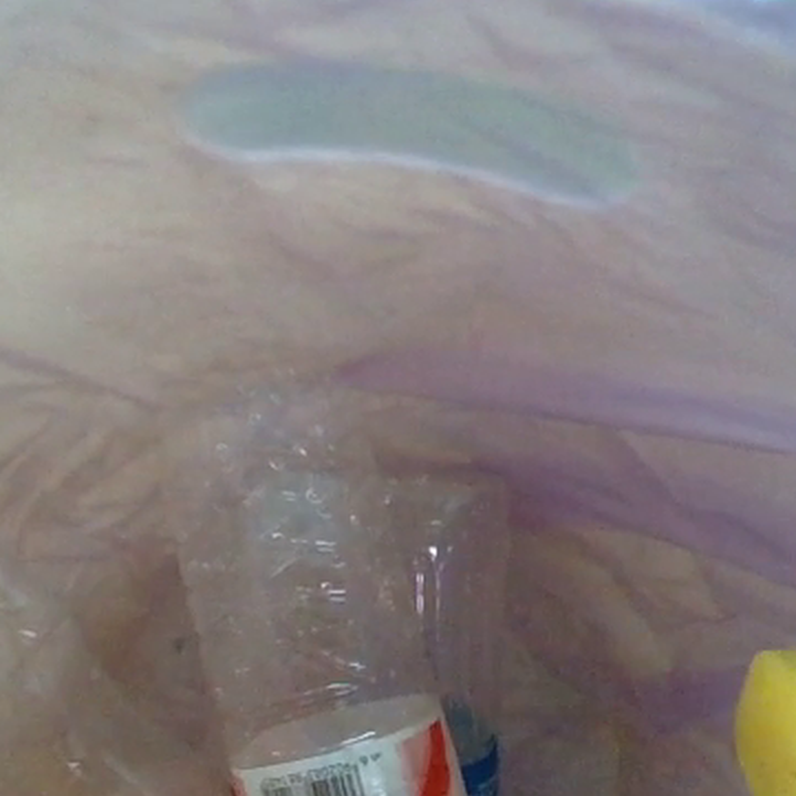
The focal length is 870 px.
**Estimate how much forward motion is left before the fingertips come level with the red label at 336,788. In centimetres, please. Round it. Just the number.**
8

**Am I supposed to move up or down in my camera frame to point at the red label at 336,788?**
down

